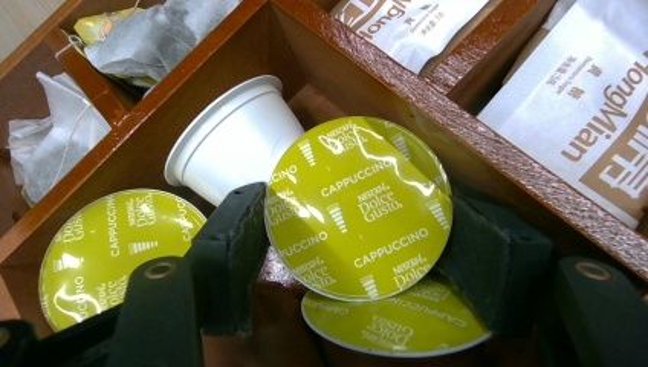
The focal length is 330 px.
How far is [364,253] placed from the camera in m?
0.091

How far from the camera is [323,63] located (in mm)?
111

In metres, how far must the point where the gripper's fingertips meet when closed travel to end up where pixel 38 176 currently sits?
0.120

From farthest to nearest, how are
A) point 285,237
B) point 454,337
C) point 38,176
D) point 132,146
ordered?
point 38,176, point 132,146, point 285,237, point 454,337

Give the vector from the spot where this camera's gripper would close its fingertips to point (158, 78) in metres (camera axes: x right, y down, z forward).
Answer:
(-0.067, -0.044, 0.005)

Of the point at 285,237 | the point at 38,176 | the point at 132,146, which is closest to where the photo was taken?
the point at 285,237

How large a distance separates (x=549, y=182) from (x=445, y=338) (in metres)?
0.042

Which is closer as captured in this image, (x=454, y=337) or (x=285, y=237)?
(x=454, y=337)

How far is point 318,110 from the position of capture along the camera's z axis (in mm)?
143

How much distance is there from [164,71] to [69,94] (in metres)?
0.035

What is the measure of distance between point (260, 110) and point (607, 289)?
9.0 cm

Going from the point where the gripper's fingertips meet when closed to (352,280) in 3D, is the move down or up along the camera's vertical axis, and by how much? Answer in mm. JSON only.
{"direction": "down", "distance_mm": 20}

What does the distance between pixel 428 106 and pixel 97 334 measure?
8.7 centimetres

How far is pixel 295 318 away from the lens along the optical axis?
0.301ft

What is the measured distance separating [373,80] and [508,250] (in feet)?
0.177

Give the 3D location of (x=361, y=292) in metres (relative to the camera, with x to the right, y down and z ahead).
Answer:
(0.010, 0.029, 0.089)

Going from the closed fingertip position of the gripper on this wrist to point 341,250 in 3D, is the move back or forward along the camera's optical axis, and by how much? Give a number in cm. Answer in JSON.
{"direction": "back", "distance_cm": 2.0}

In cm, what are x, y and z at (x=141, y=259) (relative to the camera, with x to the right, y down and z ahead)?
(-5.9, 2.5, 10.8)

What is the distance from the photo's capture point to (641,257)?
0.224 feet

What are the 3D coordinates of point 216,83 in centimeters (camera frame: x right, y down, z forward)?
(-3.6, -3.3, 11.0)

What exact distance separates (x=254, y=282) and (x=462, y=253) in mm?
50

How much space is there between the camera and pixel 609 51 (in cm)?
8.7

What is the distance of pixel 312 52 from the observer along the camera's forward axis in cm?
11.0

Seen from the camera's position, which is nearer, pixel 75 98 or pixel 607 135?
pixel 607 135

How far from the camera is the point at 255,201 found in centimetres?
8.3

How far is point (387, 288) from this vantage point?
8.9 centimetres

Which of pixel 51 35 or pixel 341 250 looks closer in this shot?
pixel 341 250
